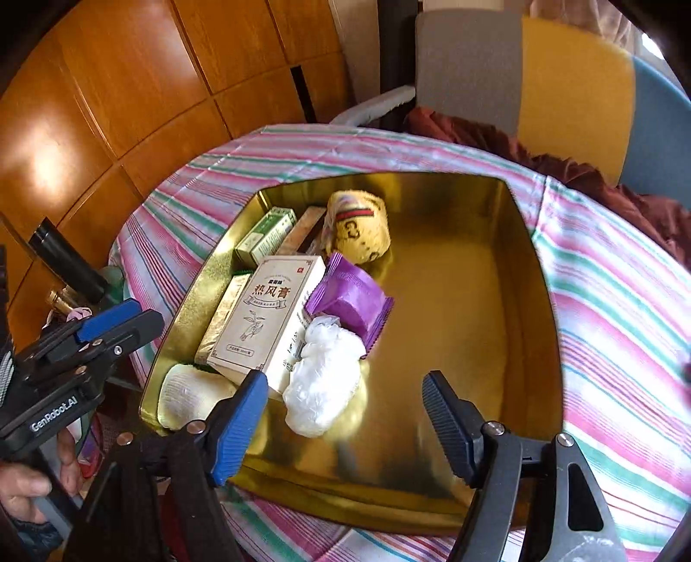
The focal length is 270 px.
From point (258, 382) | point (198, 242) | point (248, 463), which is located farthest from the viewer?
point (198, 242)

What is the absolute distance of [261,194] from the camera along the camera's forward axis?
0.28m

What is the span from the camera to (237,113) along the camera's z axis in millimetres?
736

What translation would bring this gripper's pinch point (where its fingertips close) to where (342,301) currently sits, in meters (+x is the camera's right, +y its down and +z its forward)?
(-0.002, -0.037, 0.040)

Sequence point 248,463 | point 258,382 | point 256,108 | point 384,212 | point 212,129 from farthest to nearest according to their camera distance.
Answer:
1. point 256,108
2. point 212,129
3. point 384,212
4. point 248,463
5. point 258,382

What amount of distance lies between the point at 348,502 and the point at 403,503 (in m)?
0.04

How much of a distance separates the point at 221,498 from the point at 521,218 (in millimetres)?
326

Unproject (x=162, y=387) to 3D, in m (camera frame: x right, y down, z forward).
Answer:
(-0.140, 0.066, 0.162)

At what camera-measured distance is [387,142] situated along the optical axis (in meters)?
0.39

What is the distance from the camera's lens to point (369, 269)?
24.0 cm

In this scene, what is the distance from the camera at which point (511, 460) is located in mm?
54

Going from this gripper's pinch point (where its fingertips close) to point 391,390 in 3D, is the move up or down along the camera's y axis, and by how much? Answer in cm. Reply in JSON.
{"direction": "down", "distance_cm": 2.5}

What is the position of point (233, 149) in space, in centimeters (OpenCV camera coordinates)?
(-29.1, -40.1, 57.2)

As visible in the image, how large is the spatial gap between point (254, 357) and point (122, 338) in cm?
8.2

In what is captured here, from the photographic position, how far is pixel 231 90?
26.00 inches

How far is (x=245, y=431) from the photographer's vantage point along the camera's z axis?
0.276 feet

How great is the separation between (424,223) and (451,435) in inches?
8.89

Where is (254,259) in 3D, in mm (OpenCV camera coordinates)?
(-88, -42, 248)

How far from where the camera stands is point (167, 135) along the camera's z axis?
57.9 centimetres

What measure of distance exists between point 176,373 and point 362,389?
14.1 cm

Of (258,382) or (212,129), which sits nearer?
(258,382)

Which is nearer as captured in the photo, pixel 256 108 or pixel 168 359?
pixel 168 359

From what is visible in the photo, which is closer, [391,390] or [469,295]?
[391,390]

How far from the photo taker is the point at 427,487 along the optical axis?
13.2cm

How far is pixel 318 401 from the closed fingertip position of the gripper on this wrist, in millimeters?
25

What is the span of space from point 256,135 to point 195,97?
341 millimetres

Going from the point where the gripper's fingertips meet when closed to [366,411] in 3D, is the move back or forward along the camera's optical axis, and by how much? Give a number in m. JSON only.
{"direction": "forward", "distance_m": 0.043}
